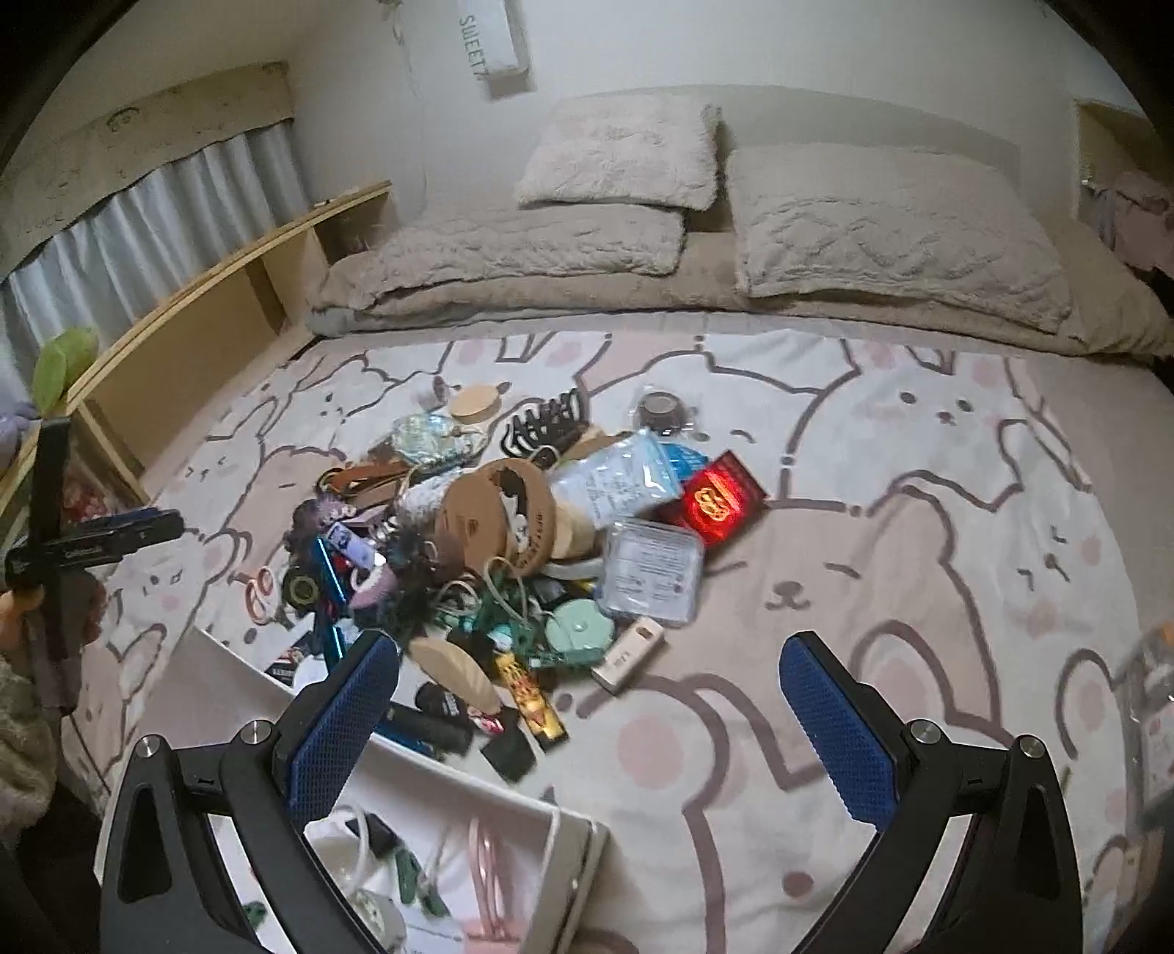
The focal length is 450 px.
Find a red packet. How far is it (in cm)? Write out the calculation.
Location: (723, 507)
Edge pixels: (692, 476), (742, 526)
Span in pixels = √((742 - 692)² + (526 - 476)²) = 71 px
Actual span ≈ 6.0 cm
Depth = focal length × actual span / span in pixels = 450 × 6.0 / 71 = 38.0 cm
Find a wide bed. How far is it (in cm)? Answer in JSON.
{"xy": [918, 588], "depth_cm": 29.1}
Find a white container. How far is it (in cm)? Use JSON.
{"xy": [514, 830], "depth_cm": 22.7}
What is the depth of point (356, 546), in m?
0.396
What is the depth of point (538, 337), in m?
0.661
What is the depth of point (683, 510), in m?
0.357
